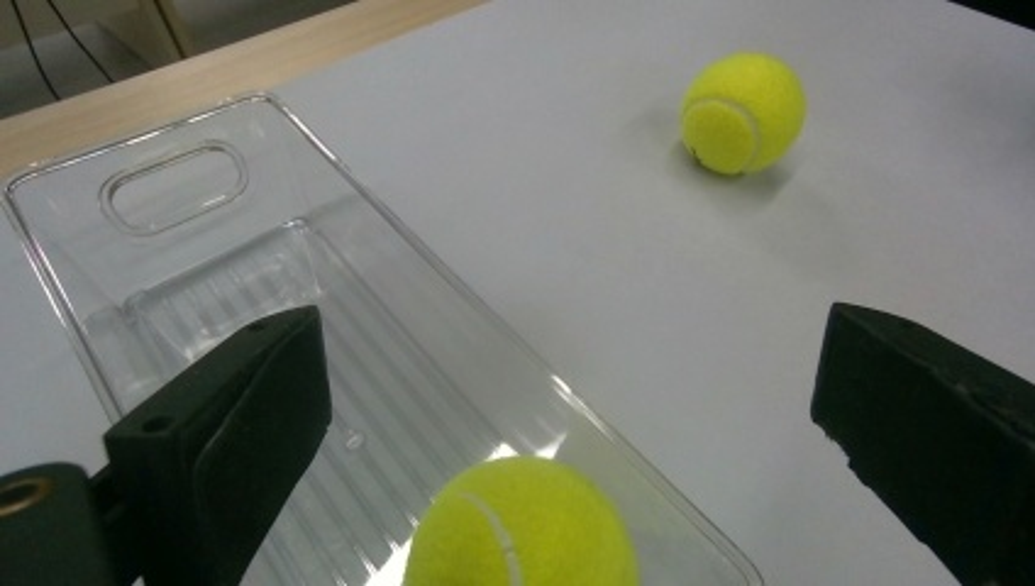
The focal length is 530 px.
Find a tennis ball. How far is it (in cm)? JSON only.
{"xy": [518, 526], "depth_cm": 13.5}
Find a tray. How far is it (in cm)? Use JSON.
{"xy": [203, 225], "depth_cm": 27.2}
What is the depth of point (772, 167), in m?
0.332
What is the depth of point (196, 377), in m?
0.066
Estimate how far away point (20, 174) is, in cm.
18.7
